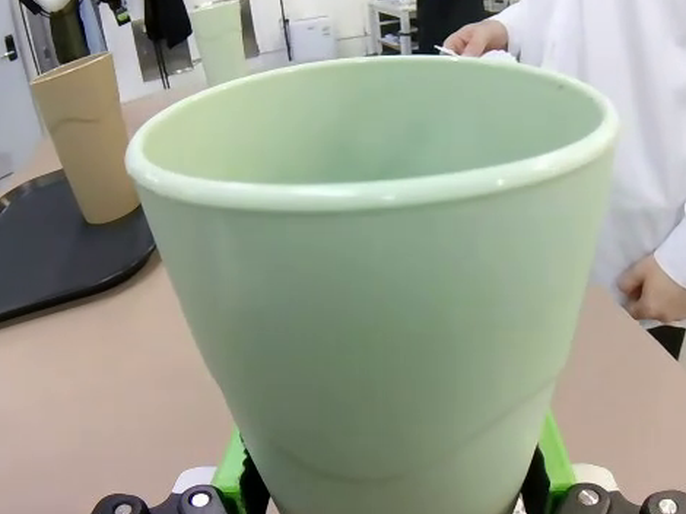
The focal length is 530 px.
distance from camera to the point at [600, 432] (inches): 8.7
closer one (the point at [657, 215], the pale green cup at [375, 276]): pale green cup at [375, 276]
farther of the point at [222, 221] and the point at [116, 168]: point at [116, 168]
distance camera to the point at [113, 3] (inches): 34.9
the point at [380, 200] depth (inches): 2.0
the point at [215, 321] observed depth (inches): 2.7
